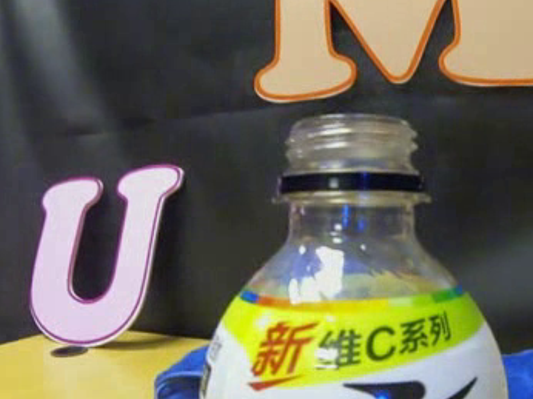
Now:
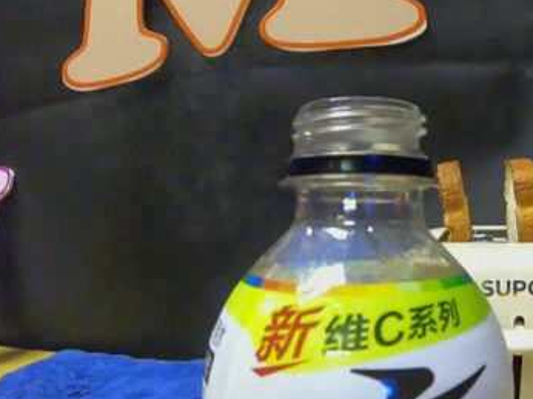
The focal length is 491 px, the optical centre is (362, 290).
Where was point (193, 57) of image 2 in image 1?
[378, 82]
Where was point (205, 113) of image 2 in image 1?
hidden
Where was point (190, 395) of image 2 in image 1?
hidden
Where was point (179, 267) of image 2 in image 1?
hidden
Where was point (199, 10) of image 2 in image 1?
[384, 40]
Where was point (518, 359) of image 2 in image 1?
out of view
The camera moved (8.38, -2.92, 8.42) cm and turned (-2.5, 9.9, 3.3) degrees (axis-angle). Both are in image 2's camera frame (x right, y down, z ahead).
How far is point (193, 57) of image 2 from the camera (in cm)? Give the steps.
Match in image 1: (378, 82)
Lens distortion: too large to triangulate
Estimated depth ≈ 46.1 cm
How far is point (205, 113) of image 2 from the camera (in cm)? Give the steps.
Match in image 1: hidden, so can't triangulate
Estimated depth ≈ 48.0 cm
